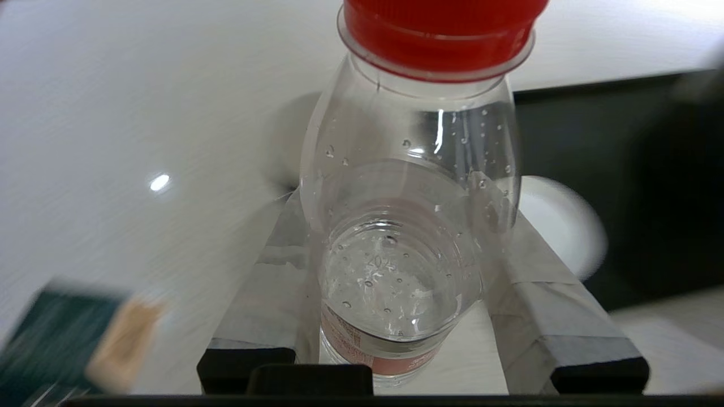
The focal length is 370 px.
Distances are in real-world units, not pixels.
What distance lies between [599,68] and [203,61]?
51.2cm

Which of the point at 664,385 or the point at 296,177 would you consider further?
the point at 296,177

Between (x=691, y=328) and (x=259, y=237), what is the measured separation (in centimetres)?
36.8

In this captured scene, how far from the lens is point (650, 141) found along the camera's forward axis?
1.311 feet

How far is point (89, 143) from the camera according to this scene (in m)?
0.392

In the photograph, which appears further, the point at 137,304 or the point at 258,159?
the point at 258,159

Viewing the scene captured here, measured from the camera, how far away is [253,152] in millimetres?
389

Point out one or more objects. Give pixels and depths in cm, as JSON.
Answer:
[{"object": "dark green leaflet", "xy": [57, 333], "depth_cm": 28.2}]

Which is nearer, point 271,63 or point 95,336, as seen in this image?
point 95,336

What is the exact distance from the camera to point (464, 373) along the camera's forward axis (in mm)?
275

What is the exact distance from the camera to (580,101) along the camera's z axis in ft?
1.420

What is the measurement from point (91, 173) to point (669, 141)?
1.883 feet

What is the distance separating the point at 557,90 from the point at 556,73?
45 millimetres

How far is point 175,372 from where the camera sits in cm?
27.0

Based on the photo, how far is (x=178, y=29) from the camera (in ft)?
1.693

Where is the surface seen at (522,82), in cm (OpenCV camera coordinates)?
(19.6, -15.6, 45.3)

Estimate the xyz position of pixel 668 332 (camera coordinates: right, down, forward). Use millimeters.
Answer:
(244, 99, 294)

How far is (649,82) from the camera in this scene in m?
0.450
